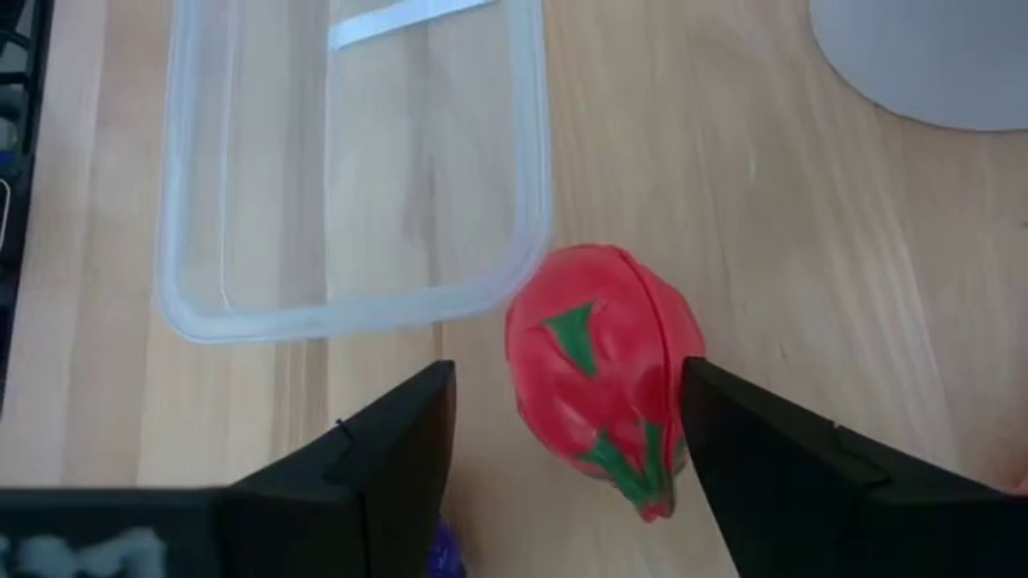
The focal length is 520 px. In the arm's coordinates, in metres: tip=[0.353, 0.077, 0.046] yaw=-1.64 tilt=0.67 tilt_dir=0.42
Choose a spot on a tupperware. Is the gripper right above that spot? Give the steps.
Tupperware: at (355, 169)
Going straight down, the gripper lands at: (614, 386)
Offset right in the picture ≈ -0.099 m
Offset up in the picture ≈ 0.085 m
Picture right, in the arm's axes = (cos(yaw), sin(yaw)) = (cos(-1.64), sin(-1.64)) = (-0.069, -0.998)
Picture up, in the arm's axes = (-sin(yaw), cos(yaw)) = (0.998, -0.069)
Move = offset right × picture right + offset up × picture up = -0.099 × (-0.069, -0.998) + 0.085 × (0.998, -0.069) = (0.092, 0.093) m
Target = tip + move = (0.353, 0.077) + (0.092, 0.093) = (0.445, 0.170) m
Distance to move = √(0.092² + 0.093²) = 0.131 m
Lined up (within 0.02 m)? 0.131 ≥ 0.02, so no
